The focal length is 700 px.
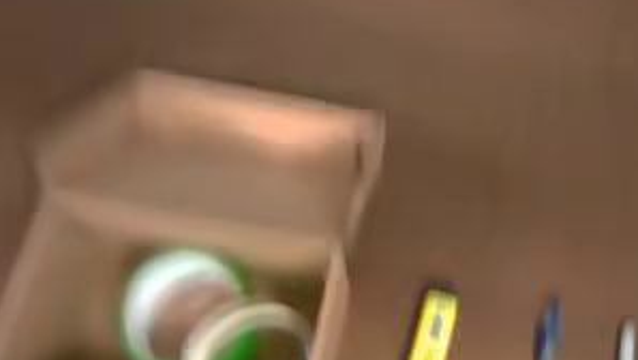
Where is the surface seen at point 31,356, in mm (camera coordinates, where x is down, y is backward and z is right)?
(116, -483, -183)

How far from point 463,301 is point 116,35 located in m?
0.375

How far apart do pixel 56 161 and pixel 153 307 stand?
0.114 meters

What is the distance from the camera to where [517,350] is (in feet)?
1.672

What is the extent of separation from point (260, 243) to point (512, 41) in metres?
0.305

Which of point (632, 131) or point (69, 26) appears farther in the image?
point (69, 26)

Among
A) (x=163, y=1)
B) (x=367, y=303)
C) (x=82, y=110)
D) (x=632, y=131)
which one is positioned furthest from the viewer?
(x=163, y=1)

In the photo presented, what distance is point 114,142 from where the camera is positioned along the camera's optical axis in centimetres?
55.2

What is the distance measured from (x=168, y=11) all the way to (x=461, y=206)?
31.1 centimetres

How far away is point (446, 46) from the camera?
0.627m

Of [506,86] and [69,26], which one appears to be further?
[69,26]

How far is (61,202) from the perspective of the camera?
49.6 centimetres

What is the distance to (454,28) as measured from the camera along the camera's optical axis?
0.634 meters

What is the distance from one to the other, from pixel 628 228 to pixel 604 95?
12.7cm

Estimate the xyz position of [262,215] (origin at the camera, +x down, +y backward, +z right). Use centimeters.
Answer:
(2.4, -48.0, -3.5)

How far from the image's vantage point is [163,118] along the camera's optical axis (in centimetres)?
59.6

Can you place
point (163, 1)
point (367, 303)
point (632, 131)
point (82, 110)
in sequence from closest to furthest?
1. point (367, 303)
2. point (632, 131)
3. point (82, 110)
4. point (163, 1)

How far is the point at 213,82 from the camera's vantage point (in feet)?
2.064

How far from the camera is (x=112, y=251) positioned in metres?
0.555

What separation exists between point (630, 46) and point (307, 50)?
294 mm

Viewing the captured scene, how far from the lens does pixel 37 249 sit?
0.483 m

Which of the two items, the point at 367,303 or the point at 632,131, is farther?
the point at 632,131

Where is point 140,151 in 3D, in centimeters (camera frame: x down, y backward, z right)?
(-1.9, -54.8, -12.7)
